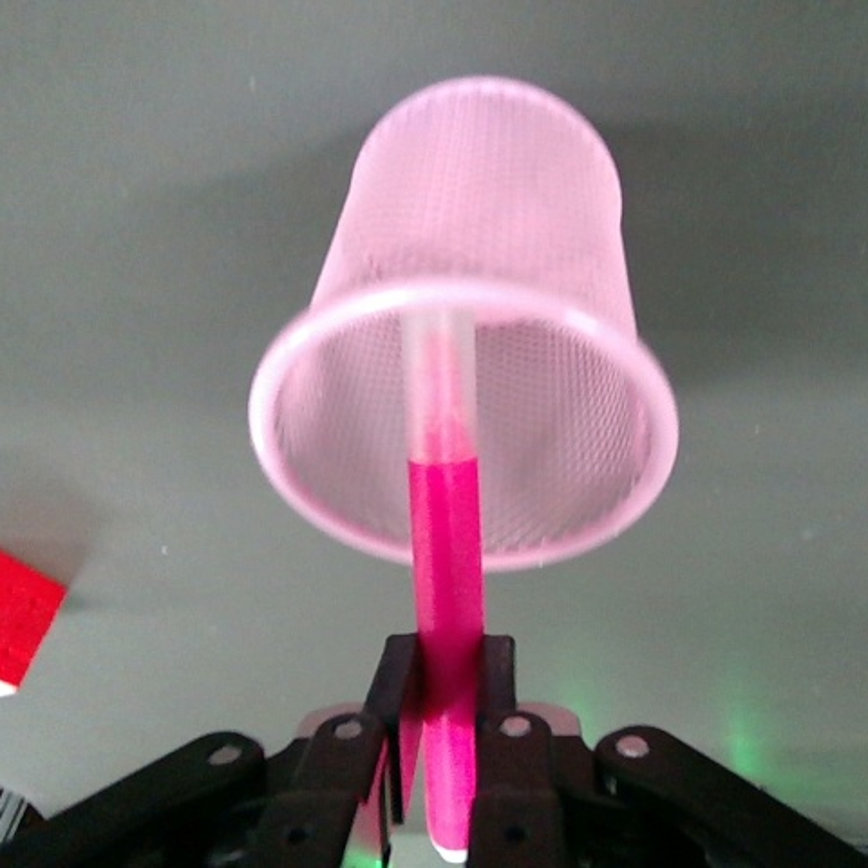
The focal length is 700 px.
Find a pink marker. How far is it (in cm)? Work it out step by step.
Pixel: (445, 579)
Edge pixels: (414, 587), (483, 584)
Apparent size = sqrt((483 - 414)^2 + (587 - 584)^2) = 69 px
Actual size: about 1.4 cm
Distance = focal length * actual size / apparent size = 700 * 1.4 / 69 = 14.2 cm
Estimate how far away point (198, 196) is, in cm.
21.3
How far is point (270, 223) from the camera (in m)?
0.219
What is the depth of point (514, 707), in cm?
12.8
